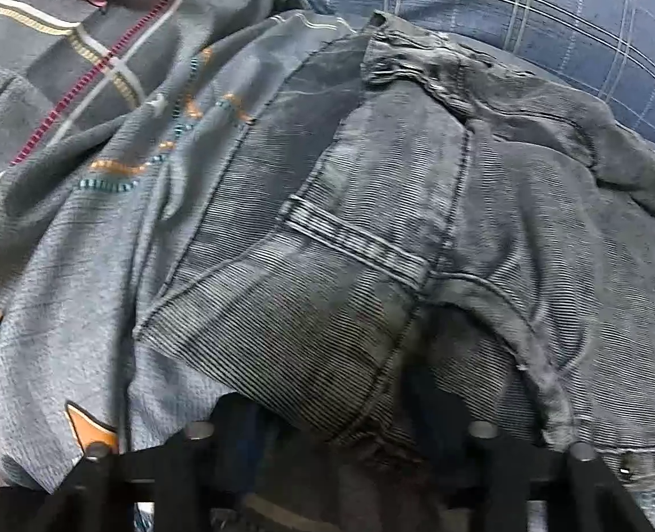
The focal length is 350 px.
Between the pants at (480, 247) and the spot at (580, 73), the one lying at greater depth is the spot at (580, 73).
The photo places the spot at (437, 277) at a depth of 0.129 m.
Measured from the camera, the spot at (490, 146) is 0.165 m away.
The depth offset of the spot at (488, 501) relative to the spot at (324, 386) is -0.052 m.
